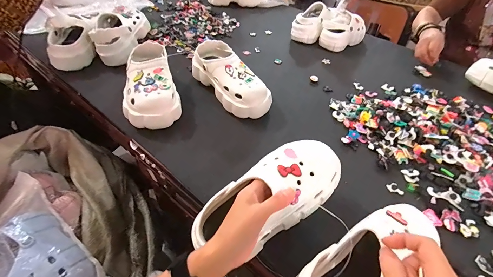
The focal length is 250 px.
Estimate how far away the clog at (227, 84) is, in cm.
63.7
